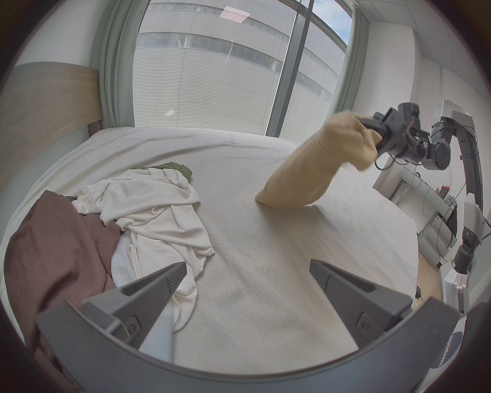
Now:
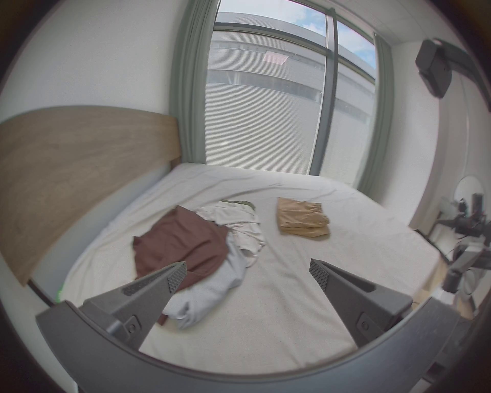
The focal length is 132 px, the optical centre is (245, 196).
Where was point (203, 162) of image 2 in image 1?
[131, 125]
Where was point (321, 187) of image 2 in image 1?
[285, 148]
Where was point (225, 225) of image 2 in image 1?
[114, 221]
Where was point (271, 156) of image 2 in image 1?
[221, 113]
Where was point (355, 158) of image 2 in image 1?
[317, 121]
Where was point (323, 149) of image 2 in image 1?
[284, 107]
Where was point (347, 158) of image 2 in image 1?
[309, 120]
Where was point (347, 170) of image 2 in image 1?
[309, 133]
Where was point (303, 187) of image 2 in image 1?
[263, 146]
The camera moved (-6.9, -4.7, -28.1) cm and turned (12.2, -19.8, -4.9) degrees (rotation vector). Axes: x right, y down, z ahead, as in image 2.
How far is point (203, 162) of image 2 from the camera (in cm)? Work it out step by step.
In image 1: (131, 125)
Lens distortion: too large to triangulate
Depth: about 138.3 cm
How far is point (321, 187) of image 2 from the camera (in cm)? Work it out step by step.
In image 1: (285, 148)
Lens distortion: too large to triangulate
Depth: about 109.9 cm
